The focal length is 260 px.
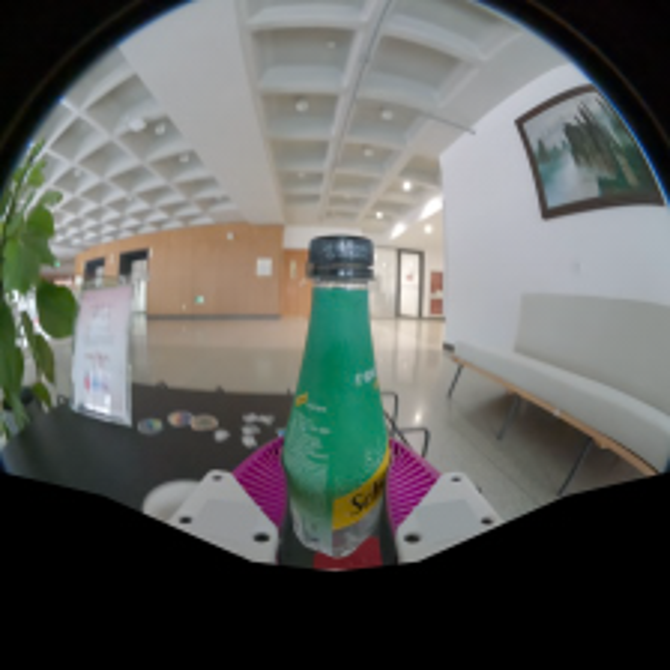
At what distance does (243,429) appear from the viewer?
0.483 m

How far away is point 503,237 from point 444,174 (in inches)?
67.27

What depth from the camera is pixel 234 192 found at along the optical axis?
176.96 inches

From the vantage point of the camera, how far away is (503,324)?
2.230 m

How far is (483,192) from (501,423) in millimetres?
2478

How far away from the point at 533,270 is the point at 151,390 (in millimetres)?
2610

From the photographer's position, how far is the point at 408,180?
4158 millimetres

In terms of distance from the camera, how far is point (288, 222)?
7040mm

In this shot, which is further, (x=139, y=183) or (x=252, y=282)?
(x=252, y=282)

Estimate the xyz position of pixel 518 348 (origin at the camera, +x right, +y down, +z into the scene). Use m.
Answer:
(1.435, 0.111, 1.676)

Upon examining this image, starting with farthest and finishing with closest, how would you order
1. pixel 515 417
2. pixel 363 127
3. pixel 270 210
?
pixel 270 210, pixel 363 127, pixel 515 417

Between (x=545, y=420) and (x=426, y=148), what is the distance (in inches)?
146.42

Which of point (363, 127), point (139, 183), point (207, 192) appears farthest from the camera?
point (207, 192)

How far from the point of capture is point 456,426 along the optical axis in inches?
50.56

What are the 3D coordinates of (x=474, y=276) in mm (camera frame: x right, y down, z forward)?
(1639, -681, 2737)

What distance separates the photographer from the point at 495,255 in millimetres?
2282

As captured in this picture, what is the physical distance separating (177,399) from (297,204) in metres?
6.368

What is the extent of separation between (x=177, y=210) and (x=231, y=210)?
1.516 meters

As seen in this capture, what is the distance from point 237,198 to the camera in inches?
189.55

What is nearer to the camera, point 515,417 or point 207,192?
point 515,417

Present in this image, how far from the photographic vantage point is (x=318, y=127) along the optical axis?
2.809m

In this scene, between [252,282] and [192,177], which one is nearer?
[192,177]

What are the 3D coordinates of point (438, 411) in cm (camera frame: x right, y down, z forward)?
(64.9, 48.6, 151.6)
